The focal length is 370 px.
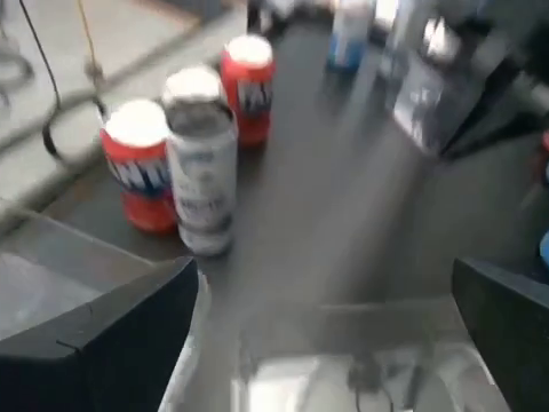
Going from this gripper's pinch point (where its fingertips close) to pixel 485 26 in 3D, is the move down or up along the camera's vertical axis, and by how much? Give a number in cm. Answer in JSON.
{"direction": "up", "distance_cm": 15.7}

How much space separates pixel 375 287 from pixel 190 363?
20.0 cm

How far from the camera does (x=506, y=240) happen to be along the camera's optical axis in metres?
0.452

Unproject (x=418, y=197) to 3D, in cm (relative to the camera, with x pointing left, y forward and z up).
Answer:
(-19.3, 48.6, 1.2)

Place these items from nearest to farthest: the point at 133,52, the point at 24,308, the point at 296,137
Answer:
the point at 24,308 → the point at 296,137 → the point at 133,52

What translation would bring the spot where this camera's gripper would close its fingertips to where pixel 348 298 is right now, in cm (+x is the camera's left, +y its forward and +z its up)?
(-6.1, 27.3, -7.6)

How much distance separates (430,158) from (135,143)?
414 millimetres

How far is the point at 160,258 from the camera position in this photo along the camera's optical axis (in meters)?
0.393

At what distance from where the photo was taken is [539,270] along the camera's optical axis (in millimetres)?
426

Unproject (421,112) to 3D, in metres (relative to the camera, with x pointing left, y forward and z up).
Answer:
(-0.218, 0.537, 0.138)

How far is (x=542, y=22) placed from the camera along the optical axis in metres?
0.199

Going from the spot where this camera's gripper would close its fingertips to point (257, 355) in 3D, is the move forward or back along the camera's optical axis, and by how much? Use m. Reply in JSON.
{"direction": "forward", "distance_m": 0.229}

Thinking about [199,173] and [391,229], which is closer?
[199,173]

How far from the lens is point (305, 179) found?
1.595 ft

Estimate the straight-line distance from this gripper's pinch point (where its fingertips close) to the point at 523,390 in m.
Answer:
0.053

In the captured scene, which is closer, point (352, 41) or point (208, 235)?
point (208, 235)

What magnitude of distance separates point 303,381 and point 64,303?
0.230m

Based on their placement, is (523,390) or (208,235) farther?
(208,235)

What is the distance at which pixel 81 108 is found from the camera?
177.2 cm

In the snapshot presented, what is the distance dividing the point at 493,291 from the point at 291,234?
34.4 centimetres

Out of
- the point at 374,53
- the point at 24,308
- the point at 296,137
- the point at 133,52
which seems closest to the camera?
the point at 24,308

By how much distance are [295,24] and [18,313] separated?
69.7 cm

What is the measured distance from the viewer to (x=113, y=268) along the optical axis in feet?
1.250

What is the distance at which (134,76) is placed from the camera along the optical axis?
2029 mm

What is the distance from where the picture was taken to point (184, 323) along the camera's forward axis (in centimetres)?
9.7

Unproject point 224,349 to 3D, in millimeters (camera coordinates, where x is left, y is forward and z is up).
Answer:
(45, 339, -131)
